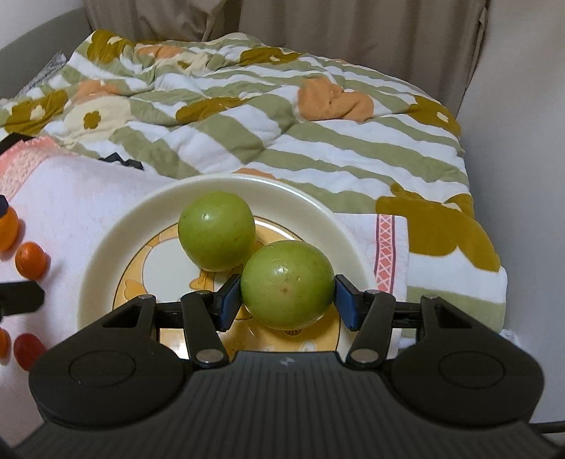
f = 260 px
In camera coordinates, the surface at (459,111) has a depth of 0.89 m.
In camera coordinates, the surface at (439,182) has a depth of 0.51 m.
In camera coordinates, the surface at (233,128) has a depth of 0.53 m.
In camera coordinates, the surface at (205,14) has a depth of 0.90 m.
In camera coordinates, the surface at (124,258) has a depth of 0.17 m.
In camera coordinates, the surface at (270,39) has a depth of 1.06 m.
